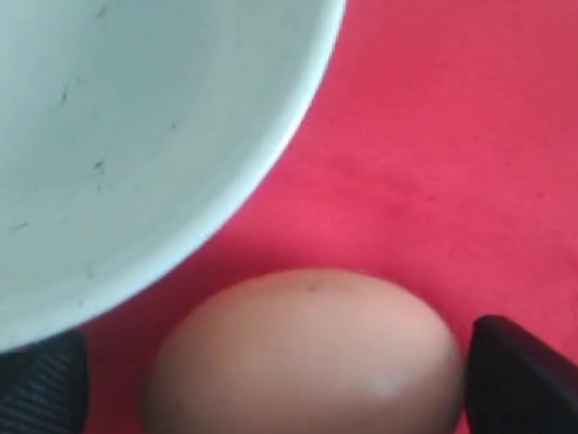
the egg at pixel (303, 394) depth (from camera): 10 cm.
estimated 3D distance, point (112, 19) to the egg at pixel (303, 394): 9 cm.
point (205, 324) range from camera: 11 cm.
